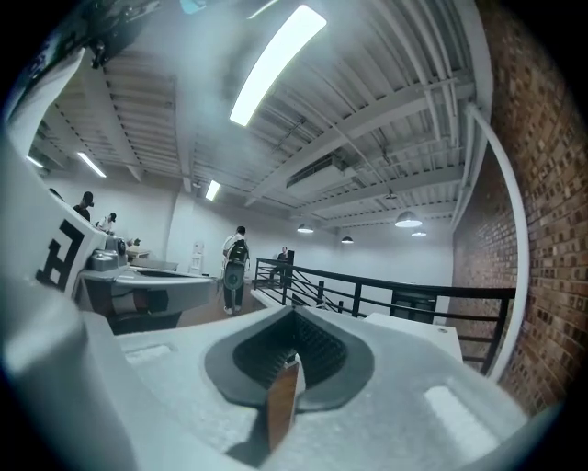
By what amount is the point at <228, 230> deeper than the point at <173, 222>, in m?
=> 1.06 m.
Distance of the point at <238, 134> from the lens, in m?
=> Roughly 1.93 m from the viewpoint.
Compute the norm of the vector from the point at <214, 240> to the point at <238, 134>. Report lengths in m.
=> Roughly 3.16 m in a straight line.
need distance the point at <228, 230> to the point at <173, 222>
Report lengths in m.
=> Best guess: 1.68 m.
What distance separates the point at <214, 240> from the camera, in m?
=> Roughly 3.98 m.
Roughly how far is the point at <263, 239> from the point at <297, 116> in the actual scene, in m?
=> Looks like 3.94 m.
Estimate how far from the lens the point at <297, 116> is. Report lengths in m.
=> Its depth is about 1.58 m.
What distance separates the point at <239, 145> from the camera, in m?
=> The camera is 2.20 m from the point at <239, 145>.
